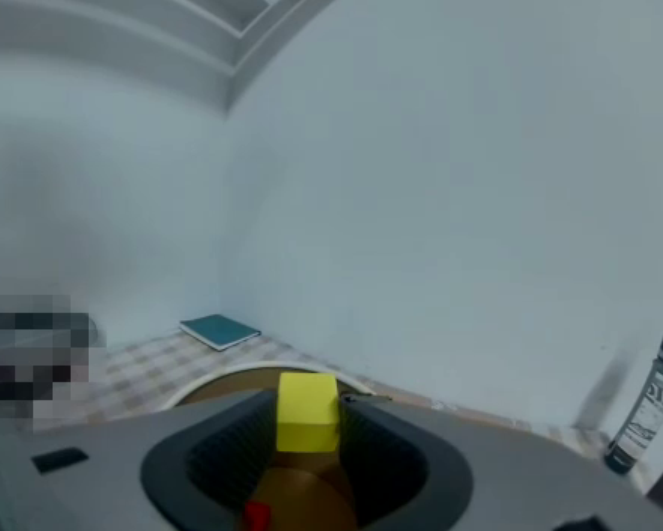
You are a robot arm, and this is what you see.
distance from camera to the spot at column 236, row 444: 6.2 cm
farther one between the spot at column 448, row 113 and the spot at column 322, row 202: the spot at column 322, row 202
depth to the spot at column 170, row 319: 58.0 cm
